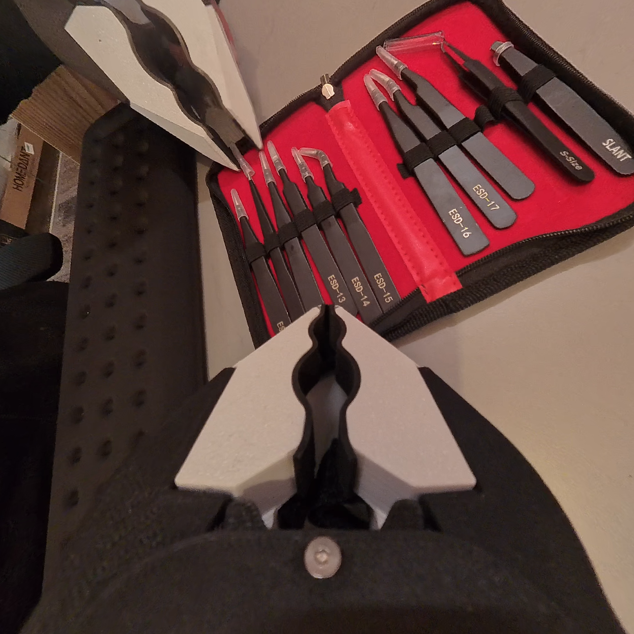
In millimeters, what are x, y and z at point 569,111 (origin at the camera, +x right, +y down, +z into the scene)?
(108, -87, 138)

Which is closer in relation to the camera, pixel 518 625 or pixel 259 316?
pixel 518 625

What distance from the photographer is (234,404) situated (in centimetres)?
8.1

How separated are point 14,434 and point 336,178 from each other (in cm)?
24.1

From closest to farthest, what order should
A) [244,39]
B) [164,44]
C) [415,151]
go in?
[415,151] < [164,44] < [244,39]

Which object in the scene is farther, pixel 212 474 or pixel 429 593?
pixel 212 474

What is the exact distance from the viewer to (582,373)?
115 millimetres

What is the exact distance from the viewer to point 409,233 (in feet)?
0.501

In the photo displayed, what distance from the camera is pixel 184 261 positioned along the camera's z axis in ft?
0.649

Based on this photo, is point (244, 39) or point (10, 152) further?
point (10, 152)

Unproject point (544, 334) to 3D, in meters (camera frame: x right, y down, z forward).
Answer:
(0.092, 0.008, 0.124)

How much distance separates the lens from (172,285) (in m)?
0.189

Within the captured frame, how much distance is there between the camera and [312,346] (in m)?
0.104

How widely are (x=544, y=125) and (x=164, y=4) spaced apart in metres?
0.193

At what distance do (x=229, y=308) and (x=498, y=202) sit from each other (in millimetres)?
147

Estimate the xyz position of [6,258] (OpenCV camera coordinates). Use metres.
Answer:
(-0.434, -0.080, 0.464)

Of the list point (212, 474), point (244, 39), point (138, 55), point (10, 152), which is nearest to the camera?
point (212, 474)

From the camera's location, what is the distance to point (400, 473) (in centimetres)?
6.3

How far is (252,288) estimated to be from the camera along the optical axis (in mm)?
178

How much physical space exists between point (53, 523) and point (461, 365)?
22.1 centimetres

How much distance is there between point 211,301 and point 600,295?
0.190 meters

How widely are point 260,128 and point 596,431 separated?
235mm

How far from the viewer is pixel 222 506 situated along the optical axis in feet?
0.191
